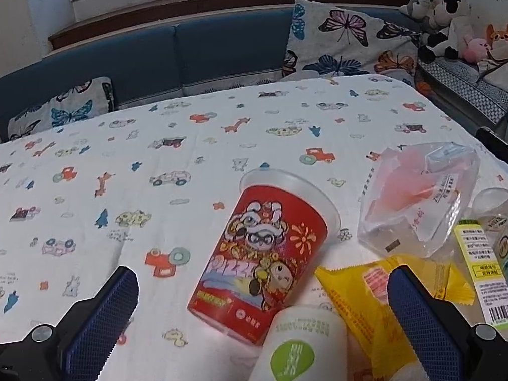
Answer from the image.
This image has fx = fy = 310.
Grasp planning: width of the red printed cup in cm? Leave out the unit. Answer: 6.5
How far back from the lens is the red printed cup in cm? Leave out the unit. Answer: 21.1
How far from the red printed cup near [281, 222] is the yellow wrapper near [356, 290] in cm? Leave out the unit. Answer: 7.2
